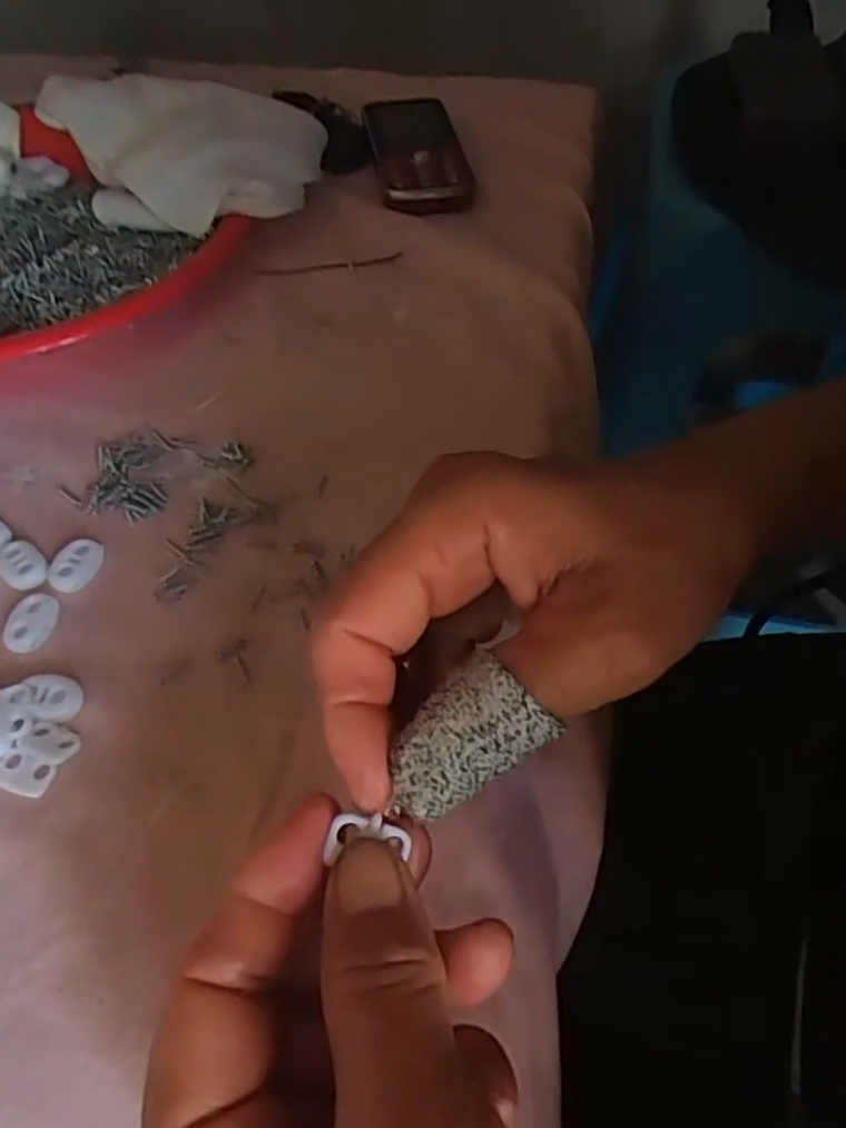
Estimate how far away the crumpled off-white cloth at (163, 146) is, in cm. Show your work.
Opposite edges: (35, 111), (326, 142)
Physical span ≈ 15.0 cm
Span in pixels = √((326 - 35)² + (142 - 111)²) = 293 px
Focal length ≈ 780 px
Distance = focal length · physical span / span in pixels = 780 · 15.0 / 293 = 39.9 cm
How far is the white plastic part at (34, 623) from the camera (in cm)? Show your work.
Opposite edges: (30, 594), (30, 653)
Physical span ≈ 2.0 cm
Span in pixels = 653 - 594 = 59 px
Distance = focal length · physical span / span in pixels = 780 · 2.0 / 59 = 26.4 cm
